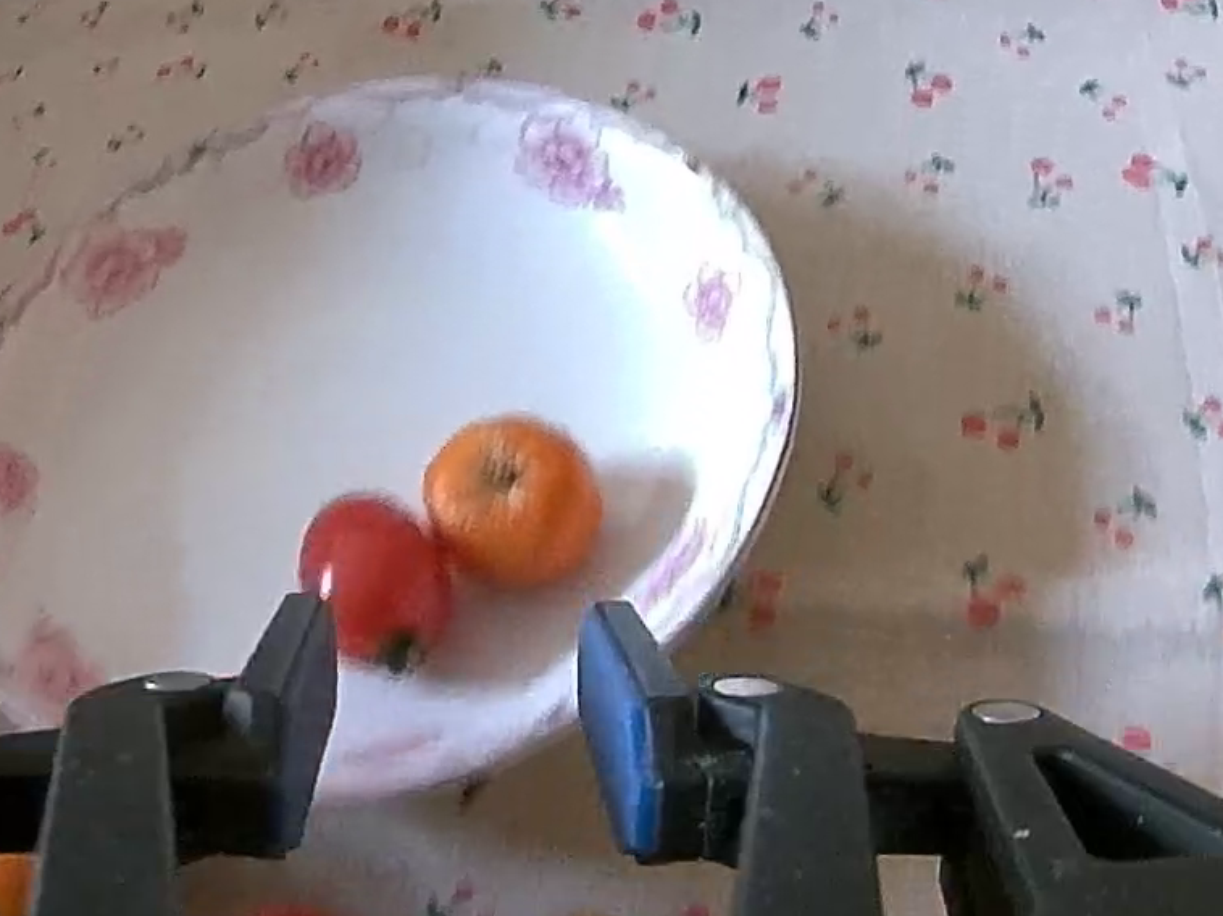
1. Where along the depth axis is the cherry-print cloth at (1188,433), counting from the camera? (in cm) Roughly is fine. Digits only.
22
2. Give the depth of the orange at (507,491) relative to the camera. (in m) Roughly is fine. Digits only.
0.22
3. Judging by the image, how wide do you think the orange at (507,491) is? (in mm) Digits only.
32
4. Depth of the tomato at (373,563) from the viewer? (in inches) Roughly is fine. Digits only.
8
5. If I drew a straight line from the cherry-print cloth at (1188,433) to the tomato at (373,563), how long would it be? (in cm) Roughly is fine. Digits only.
17
